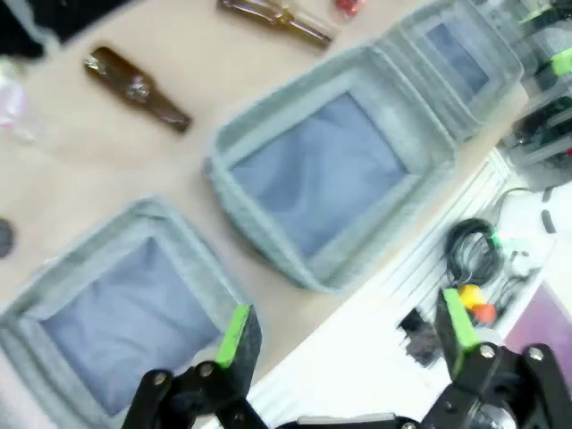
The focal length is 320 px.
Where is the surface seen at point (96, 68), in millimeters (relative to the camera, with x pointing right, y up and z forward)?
(-262, 208, 357)

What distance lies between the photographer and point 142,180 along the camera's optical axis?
1.304 feet

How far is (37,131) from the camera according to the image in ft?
1.21

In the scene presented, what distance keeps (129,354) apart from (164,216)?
0.19 metres

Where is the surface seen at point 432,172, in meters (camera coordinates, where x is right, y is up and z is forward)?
(0.214, 0.070, 0.440)

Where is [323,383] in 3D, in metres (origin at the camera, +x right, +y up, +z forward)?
(0.070, -0.308, 0.552)

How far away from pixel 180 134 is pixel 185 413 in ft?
1.27

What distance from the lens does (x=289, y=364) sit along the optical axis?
0.54 meters

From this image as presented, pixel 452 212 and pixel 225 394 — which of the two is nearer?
pixel 225 394

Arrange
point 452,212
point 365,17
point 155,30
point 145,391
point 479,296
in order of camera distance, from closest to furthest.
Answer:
point 145,391 < point 155,30 < point 365,17 < point 479,296 < point 452,212

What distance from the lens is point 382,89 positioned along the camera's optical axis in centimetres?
44.3

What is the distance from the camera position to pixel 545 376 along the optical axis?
65 millimetres

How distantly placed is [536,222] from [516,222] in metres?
0.06

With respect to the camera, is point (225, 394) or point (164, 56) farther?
point (164, 56)

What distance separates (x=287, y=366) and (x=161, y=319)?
0.27m

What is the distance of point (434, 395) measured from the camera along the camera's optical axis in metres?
0.60

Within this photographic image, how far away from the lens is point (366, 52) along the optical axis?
400 mm

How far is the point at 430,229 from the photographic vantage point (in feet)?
2.13

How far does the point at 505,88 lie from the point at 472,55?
10.8 centimetres

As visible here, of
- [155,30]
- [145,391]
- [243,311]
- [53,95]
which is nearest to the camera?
[145,391]

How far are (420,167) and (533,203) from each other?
14.43 inches

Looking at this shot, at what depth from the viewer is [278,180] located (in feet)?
1.41

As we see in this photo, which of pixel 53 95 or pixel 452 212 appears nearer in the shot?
pixel 53 95
